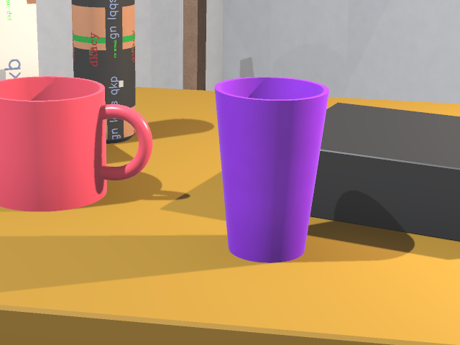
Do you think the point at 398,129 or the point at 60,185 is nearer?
the point at 60,185

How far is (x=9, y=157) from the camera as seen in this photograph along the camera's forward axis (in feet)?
2.100

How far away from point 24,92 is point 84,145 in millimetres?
84

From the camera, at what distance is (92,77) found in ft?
2.617

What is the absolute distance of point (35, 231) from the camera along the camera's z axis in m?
0.612

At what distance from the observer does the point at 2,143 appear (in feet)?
2.099

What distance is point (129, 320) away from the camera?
49.5 centimetres

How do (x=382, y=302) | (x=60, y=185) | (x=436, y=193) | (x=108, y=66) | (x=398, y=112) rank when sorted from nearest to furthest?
(x=382, y=302)
(x=436, y=193)
(x=60, y=185)
(x=398, y=112)
(x=108, y=66)

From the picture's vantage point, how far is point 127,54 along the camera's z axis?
2.633ft

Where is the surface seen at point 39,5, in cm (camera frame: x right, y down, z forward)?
(-75.4, -66.3, 375.9)

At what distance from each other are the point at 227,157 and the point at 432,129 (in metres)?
0.200

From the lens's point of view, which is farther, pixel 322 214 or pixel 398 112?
pixel 398 112

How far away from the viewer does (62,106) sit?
0.631 m

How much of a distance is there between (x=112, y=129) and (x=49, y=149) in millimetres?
178

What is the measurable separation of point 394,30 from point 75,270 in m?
3.303

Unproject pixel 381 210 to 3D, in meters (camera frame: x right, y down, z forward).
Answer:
(0.100, 0.025, 0.626)

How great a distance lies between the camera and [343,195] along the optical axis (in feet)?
2.080
